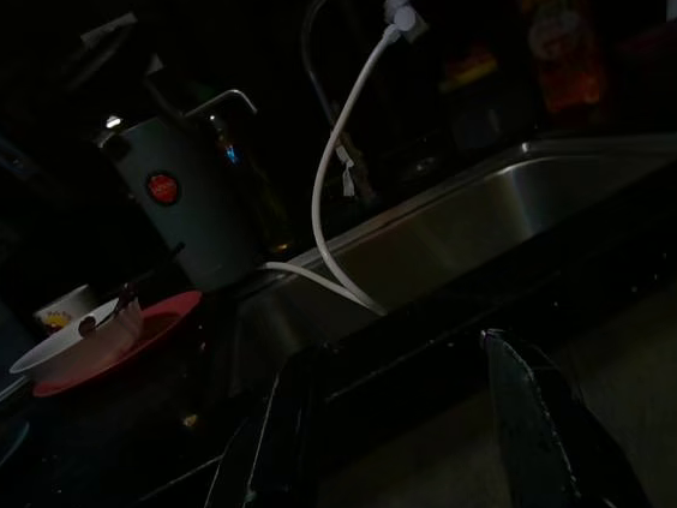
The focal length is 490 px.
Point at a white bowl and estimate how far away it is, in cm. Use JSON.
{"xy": [65, 353], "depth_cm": 50.3}
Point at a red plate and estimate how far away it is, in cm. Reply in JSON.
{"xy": [161, 317], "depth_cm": 59.9}
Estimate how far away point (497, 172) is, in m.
0.715
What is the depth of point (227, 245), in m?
0.673
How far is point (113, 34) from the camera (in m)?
0.721
